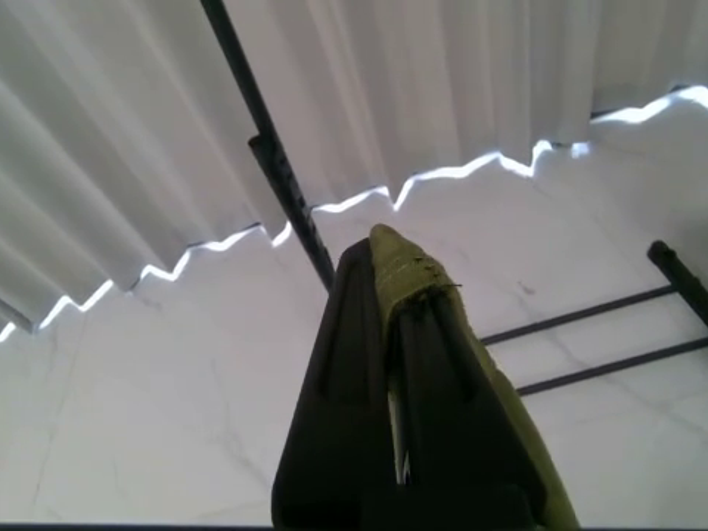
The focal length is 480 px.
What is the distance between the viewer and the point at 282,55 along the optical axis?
120.6 centimetres

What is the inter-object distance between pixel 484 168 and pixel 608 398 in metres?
0.80

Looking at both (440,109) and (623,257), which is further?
(440,109)

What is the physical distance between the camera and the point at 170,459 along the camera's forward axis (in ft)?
3.79

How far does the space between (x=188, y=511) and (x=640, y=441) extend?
0.96m

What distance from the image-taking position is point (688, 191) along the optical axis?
128.8cm

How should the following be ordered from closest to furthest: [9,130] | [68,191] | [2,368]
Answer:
[9,130] < [68,191] < [2,368]

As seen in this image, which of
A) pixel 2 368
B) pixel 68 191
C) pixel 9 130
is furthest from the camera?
pixel 2 368

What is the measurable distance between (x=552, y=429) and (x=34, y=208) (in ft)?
4.76

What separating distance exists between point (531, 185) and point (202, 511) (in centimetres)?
124.4

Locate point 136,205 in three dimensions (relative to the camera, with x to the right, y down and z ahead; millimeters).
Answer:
(-669, -184, 1443)

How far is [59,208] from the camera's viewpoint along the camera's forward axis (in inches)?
53.28

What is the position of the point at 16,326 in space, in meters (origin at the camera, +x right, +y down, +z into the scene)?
(-1.140, 0.208, 1.562)

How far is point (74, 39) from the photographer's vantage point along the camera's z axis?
1086 mm

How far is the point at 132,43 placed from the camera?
1112mm

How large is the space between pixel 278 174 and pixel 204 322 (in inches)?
36.92

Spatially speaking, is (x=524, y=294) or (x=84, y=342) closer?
(x=524, y=294)

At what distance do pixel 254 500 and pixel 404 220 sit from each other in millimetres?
879

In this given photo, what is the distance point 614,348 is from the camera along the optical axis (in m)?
1.06

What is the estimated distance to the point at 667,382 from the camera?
0.99 metres

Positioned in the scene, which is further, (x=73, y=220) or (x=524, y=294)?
(x=73, y=220)

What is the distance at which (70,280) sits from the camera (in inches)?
60.73

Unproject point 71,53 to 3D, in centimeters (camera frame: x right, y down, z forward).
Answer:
(-67.5, -50.7, 111.1)
